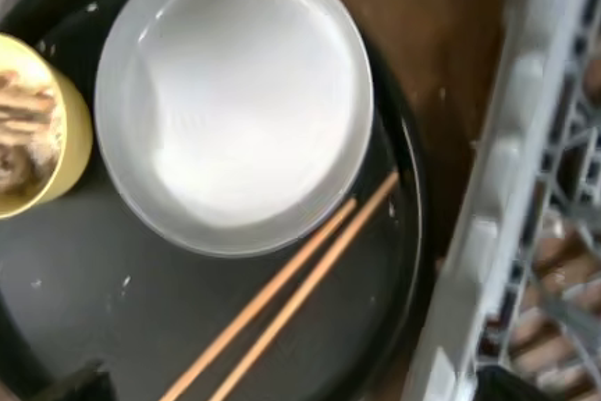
[request] Is the large round black tray at pixel (63, 305) closer to the image's left edge than to its right edge?
A. yes B. no
[reply] A
[request] Taking max over x of the image's centre point and the large round black tray at pixel (63, 305), which would be picked, the centre or the object?
A. the object B. the centre
[reply] B
